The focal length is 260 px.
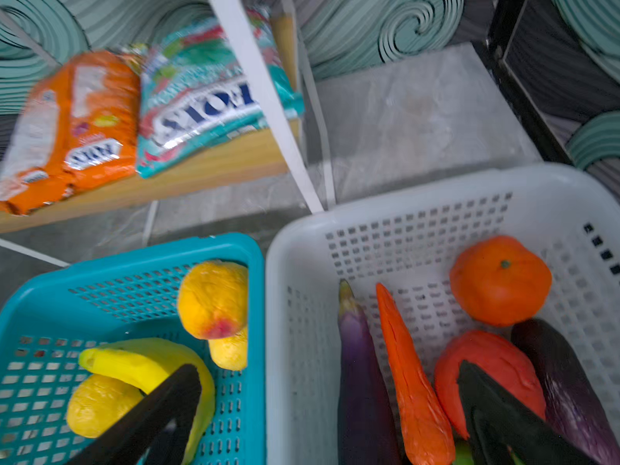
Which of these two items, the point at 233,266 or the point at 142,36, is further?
the point at 142,36

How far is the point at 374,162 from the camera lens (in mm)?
367

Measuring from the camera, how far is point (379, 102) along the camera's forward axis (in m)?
0.416

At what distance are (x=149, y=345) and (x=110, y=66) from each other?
248mm

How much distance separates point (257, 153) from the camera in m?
0.194

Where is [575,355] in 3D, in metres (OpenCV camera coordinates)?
(0.210, 0.091, 0.194)

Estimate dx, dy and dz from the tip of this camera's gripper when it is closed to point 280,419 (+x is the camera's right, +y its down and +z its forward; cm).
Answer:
(-2.3, 6.3, 7.6)

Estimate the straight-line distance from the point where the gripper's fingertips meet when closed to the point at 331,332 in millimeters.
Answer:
180

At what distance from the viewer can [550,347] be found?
19.7 centimetres

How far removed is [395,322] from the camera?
243 mm

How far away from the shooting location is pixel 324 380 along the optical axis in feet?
0.759

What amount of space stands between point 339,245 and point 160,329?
9.67 inches

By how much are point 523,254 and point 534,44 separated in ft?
1.241

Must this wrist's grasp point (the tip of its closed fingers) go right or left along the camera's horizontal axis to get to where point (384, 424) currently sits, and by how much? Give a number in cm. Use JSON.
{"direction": "right", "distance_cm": 5.3}

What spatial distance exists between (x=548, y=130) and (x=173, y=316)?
580mm

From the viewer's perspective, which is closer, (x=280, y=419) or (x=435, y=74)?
(x=280, y=419)

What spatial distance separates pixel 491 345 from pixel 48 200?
363mm

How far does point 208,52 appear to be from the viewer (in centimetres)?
21.5

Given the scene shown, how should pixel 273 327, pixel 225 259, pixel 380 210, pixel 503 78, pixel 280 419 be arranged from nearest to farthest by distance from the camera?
pixel 280 419 → pixel 273 327 → pixel 380 210 → pixel 225 259 → pixel 503 78

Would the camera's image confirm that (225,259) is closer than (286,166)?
No

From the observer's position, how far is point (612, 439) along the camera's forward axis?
17.1cm

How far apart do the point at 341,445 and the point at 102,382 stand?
0.761 feet

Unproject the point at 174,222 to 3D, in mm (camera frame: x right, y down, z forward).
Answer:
(-203, -14, 408)

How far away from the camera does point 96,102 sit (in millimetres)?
225

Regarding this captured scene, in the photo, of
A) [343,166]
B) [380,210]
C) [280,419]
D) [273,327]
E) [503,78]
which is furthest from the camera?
[503,78]

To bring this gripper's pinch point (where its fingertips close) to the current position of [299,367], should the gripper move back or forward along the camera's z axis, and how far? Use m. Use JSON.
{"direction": "forward", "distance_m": 0.110}

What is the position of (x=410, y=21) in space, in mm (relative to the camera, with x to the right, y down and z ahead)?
(172, -336, 430)
